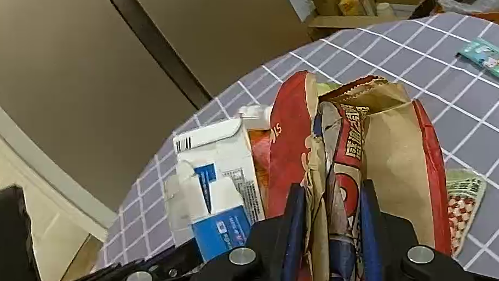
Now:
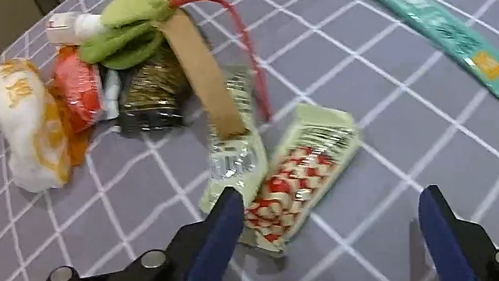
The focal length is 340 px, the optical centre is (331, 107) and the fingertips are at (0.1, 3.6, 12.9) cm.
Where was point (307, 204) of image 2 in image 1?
[464, 231]
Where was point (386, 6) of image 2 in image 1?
out of view
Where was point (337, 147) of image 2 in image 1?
[473, 191]
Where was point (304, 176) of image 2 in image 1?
[459, 214]
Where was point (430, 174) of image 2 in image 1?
out of view
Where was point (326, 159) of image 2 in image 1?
[469, 201]
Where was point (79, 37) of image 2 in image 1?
[269, 124]
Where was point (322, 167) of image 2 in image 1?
[468, 206]
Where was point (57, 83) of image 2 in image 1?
[256, 161]
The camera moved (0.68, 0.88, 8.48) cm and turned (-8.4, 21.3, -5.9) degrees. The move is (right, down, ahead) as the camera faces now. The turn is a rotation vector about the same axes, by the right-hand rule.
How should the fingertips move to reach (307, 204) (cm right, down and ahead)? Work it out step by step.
Match in image 1: (464, 231)
Lens distortion: too large to triangulate
Depth ≈ 13.3 cm
Right of the camera = (x − centre x) × depth / focal length = (307 − 331) × 13.3 / 340 = -0.9 cm
Down from the camera = (y − centre y) × depth / focal length = (204 − 107) × 13.3 / 340 = 3.8 cm
From the fingertips = (right, down, depth) − fingertips = (-0.9, 3.8, 13.3) − (0.1, 3.6, 12.9) = (-1.0, 0.2, 0.4) cm
Between the fingers? yes
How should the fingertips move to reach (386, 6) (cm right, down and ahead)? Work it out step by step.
Match in image 1: out of view, so can't triangulate
Depth ≈ 21.1 cm
Right of the camera ≈ 3.6 cm
Down from the camera ≈ -6.5 cm
From the fingertips = (right, down, depth) − fingertips = (3.6, -6.5, 21.1) − (0.1, 3.6, 12.9) = (3.5, -10.1, 8.2) cm
Between the fingers? no
